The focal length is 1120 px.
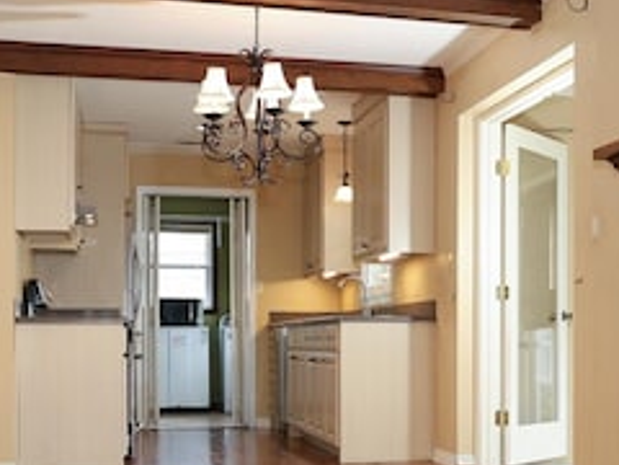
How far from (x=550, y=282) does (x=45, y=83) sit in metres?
3.17

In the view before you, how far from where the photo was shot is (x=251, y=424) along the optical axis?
386 inches

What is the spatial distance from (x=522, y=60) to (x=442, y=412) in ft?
7.48

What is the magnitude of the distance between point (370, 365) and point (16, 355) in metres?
2.04

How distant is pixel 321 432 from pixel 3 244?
7.62 feet

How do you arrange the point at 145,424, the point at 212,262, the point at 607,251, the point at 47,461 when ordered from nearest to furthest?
the point at 607,251, the point at 47,461, the point at 145,424, the point at 212,262

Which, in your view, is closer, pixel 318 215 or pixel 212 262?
pixel 318 215

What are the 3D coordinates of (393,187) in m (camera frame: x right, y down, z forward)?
(0.52, -0.28, 6.97)

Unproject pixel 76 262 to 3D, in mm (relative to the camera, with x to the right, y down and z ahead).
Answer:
(-1735, 242, 8786)

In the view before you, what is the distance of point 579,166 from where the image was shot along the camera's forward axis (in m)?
4.83

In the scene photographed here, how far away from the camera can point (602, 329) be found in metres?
4.49

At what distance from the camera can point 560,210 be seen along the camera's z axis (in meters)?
6.75

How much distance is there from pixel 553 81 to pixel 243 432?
15.7 ft

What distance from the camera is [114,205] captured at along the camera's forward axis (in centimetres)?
888

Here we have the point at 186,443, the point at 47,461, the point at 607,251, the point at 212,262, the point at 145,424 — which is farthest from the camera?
the point at 212,262

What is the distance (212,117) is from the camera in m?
5.61

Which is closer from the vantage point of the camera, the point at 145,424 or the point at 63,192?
the point at 63,192

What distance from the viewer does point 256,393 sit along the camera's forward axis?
9.82 meters

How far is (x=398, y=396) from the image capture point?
22.5ft

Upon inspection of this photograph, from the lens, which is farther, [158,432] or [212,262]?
[212,262]

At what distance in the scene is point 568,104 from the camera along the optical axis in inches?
280

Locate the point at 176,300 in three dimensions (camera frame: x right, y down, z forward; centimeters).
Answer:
(-144, 77, 1262)

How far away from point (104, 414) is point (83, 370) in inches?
11.1
